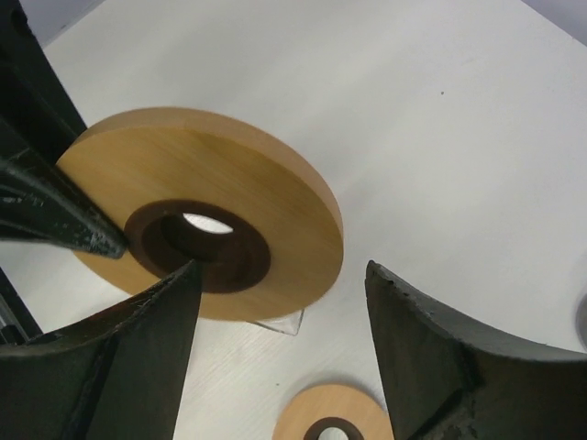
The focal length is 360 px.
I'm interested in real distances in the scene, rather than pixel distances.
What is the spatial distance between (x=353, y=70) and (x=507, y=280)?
0.301 m

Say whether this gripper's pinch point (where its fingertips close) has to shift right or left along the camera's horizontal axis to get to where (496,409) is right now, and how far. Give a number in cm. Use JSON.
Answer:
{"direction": "right", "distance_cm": 3.7}

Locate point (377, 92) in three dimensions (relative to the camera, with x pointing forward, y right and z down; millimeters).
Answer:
(435, 102, -159)

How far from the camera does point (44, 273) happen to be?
1.400ft

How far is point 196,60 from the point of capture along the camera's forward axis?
470 mm

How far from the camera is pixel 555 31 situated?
1.410 ft

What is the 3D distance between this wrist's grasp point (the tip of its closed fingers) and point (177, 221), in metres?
0.056

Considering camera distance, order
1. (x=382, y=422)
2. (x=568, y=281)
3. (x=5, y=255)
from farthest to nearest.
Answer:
(x=5, y=255)
(x=568, y=281)
(x=382, y=422)

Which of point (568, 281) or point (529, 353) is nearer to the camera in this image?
point (529, 353)

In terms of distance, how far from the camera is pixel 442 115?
0.421 meters

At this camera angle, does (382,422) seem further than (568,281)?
No

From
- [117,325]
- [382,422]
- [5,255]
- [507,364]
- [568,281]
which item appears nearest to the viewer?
[507,364]

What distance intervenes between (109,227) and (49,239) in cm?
2.5

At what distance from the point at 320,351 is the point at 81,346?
0.339 metres

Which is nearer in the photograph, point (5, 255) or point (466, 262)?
point (466, 262)

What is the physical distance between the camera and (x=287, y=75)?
0.452m

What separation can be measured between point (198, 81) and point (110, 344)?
0.451m

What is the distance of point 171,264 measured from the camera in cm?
16.4

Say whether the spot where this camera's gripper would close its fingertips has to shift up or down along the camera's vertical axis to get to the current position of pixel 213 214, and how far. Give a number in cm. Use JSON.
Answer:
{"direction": "up", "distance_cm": 2.3}

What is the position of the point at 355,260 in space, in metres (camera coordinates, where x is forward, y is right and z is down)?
(0.395, 0.068, 0.041)

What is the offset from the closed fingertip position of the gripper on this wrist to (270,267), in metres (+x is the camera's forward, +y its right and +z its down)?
(0.001, -0.006, -0.002)

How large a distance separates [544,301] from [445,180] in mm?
161

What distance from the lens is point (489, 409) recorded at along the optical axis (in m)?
0.060

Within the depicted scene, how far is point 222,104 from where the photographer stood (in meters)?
0.452

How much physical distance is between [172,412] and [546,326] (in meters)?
0.391

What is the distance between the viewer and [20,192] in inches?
4.77

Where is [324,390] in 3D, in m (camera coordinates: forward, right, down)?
(0.348, 0.030, 0.163)
